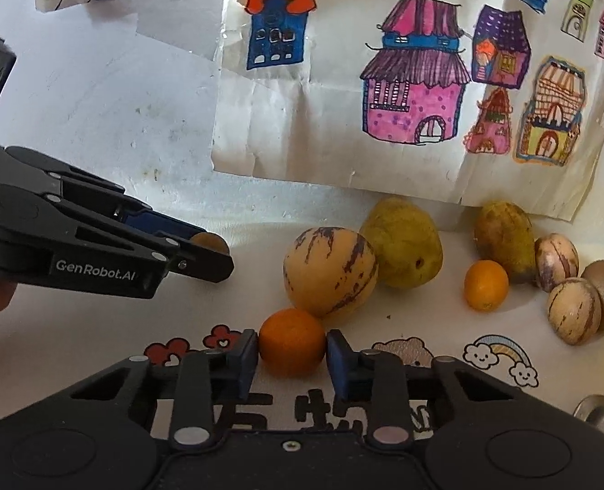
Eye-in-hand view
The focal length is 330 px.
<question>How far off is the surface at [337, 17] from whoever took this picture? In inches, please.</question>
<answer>7.0</answer>
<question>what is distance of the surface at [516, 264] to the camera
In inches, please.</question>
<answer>8.6</answer>
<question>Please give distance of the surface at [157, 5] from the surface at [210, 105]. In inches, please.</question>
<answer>3.3</answer>
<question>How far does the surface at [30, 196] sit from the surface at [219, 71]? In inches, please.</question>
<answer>5.7</answer>
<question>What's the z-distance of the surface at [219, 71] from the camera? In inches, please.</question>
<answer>7.8</answer>
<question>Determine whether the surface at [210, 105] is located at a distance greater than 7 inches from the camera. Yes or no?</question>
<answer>Yes</answer>
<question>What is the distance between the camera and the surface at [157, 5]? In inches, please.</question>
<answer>6.5</answer>
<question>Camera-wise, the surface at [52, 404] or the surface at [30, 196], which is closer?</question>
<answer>surface at [52, 404]</answer>
